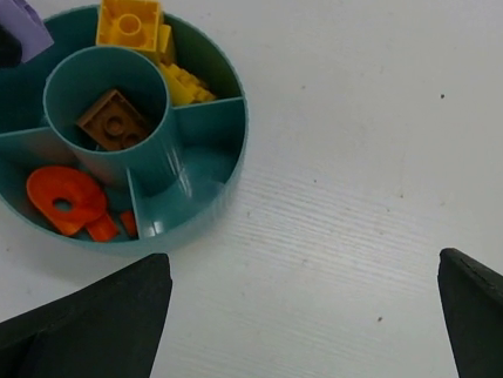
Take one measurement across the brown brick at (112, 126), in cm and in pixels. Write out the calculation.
True size ≈ 3.2 cm
Edges: (96, 142), (134, 107)
Apparent size = √((134 - 96)² + (142 - 107)²) = 52 px
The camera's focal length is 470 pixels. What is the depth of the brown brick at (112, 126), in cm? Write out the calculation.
Depth = focal length · true size / apparent size = 470 · 3.2 / 52 = 28.9 cm
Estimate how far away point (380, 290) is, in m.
0.370
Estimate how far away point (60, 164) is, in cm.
29.8
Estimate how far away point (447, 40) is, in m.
0.439
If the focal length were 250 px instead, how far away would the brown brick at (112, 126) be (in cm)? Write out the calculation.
Depth = focal length · true size / apparent size = 250 · 3.2 / 52 = 15.4 cm
